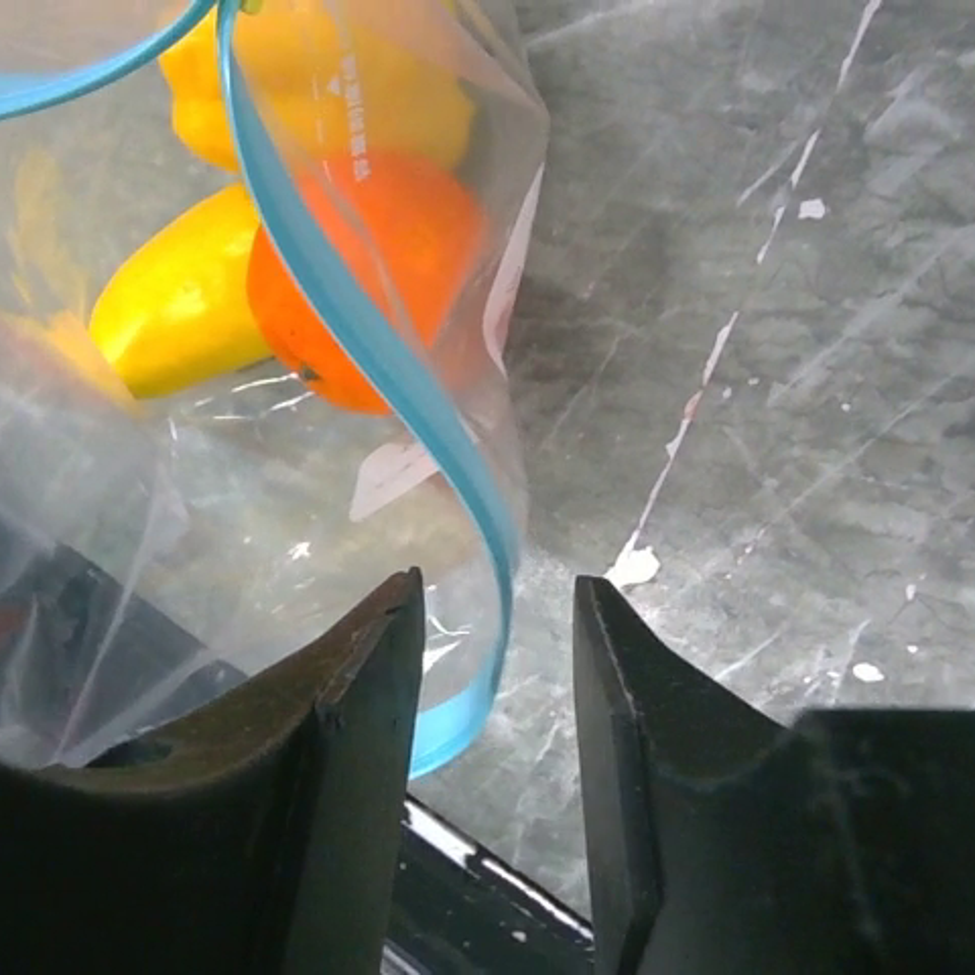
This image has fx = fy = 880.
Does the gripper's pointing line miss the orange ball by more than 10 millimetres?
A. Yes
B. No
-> A
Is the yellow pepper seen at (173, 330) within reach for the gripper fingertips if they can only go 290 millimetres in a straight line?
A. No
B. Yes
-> B
